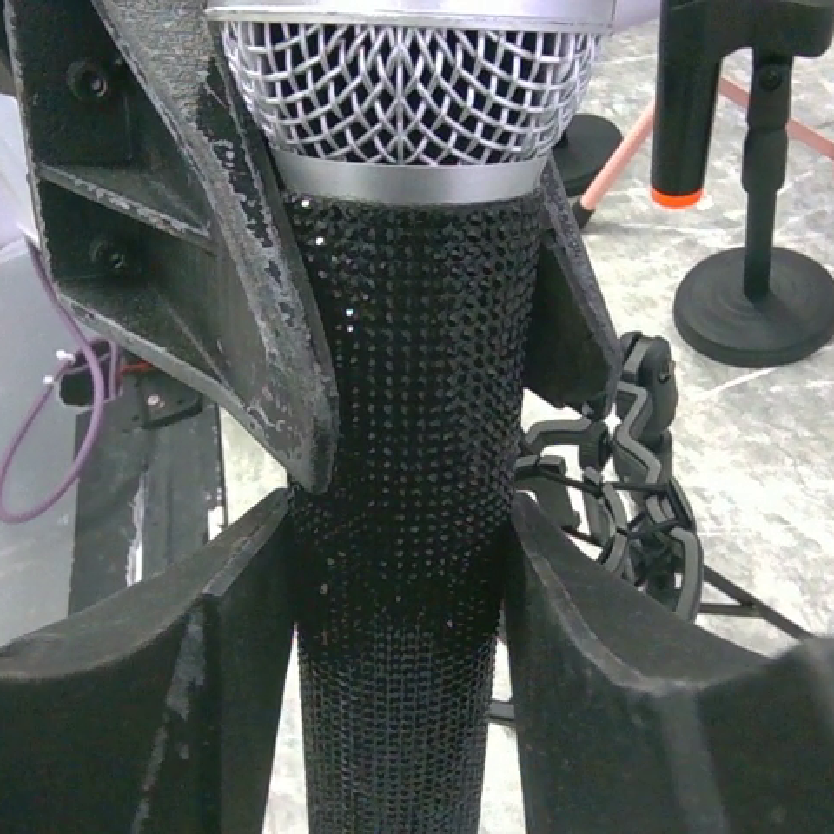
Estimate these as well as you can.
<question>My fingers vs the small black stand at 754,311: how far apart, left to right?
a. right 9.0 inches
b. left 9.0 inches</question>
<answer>a.</answer>
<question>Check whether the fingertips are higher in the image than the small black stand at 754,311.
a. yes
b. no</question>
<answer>b.</answer>
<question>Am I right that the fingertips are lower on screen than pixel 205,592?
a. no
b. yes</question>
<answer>a.</answer>
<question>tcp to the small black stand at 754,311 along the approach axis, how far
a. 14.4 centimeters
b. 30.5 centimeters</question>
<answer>b.</answer>
